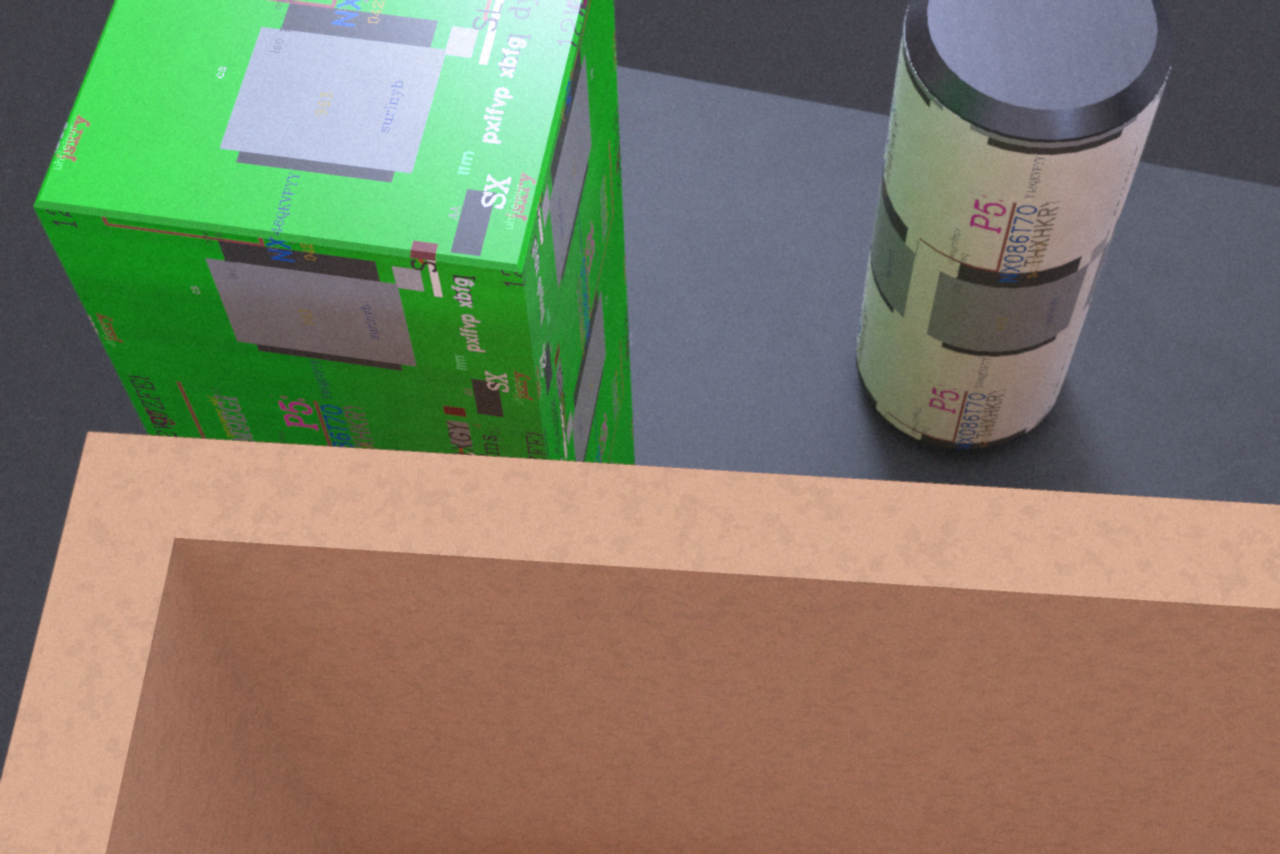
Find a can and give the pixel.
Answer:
(1000,205)

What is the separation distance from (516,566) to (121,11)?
11.6 cm

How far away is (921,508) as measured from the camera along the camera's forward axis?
0.231 metres

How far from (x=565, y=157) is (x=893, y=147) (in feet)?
0.450

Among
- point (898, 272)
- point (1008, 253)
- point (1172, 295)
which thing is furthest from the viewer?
point (1172, 295)

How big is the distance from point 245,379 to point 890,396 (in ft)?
0.685

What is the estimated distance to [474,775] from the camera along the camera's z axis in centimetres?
30.1

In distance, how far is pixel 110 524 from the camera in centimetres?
23.3

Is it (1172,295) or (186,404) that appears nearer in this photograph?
(186,404)

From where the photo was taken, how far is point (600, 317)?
0.355 meters

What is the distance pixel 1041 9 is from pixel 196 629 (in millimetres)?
221

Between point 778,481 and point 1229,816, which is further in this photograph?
point 1229,816

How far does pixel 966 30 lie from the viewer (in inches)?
14.88

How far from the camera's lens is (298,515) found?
23.3cm

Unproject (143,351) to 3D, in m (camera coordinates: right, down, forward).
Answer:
(-0.078, -0.012, 0.304)

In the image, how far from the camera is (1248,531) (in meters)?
0.229

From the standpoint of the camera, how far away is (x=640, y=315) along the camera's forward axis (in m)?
0.506

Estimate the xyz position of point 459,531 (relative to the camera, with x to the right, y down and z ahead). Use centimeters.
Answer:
(-2.2, 1.3, 23.1)
